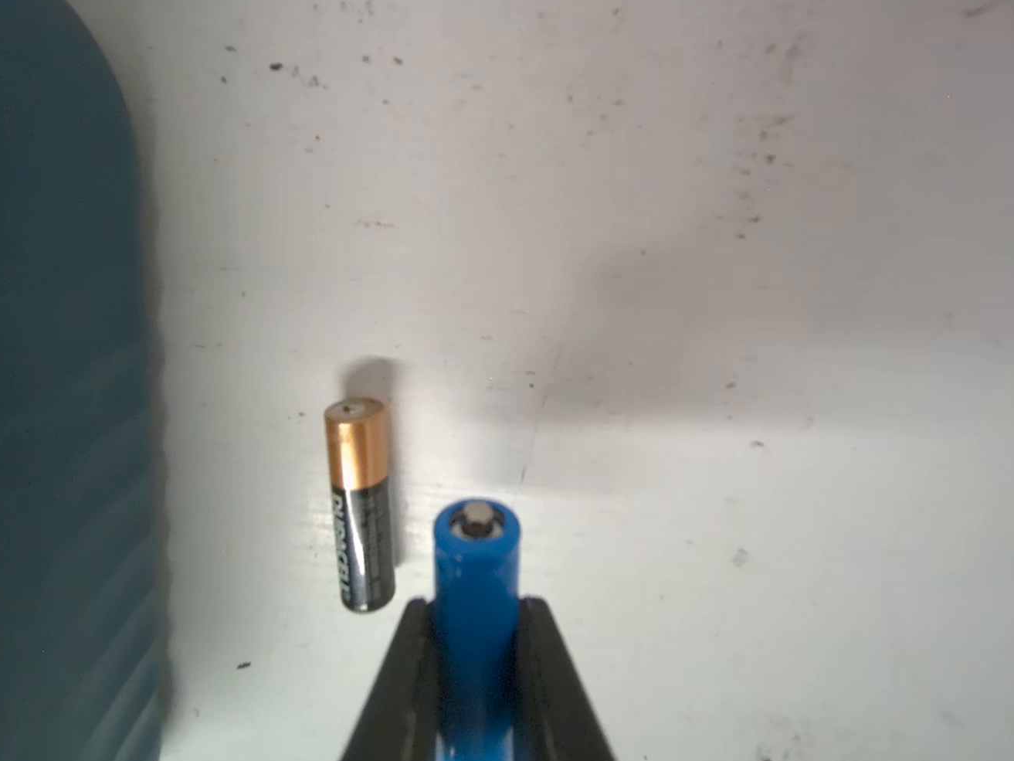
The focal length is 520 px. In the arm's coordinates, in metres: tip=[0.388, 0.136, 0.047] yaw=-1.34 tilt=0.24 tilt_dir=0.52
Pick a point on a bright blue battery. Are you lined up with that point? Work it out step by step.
Bright blue battery: pixel (476, 562)
Where the gripper would land: (463, 629)
Offset right in the image ≈ 0.003 m
Offset up in the image ≈ 0.022 m
Image right, in the arm's axes = (cos(yaw), sin(yaw)) = (cos(-1.34), sin(-1.34)) = (0.229, -0.973)
Image up, in the arm's axes = (-sin(yaw), cos(yaw)) = (0.973, 0.229)
Move = offset right · image right + offset up · image up = 0.003 · (0.229, -0.973) + 0.022 · (0.973, 0.229) = (0.022, 0.002) m
Target = tip + move = (0.388, 0.136) + (0.022, 0.002) = (0.410, 0.138) m
Distance to move = √(0.022² + 0.002²) = 0.022 m
Lined up (within 0.02 m)? 0.022 ≥ 0.02, so no
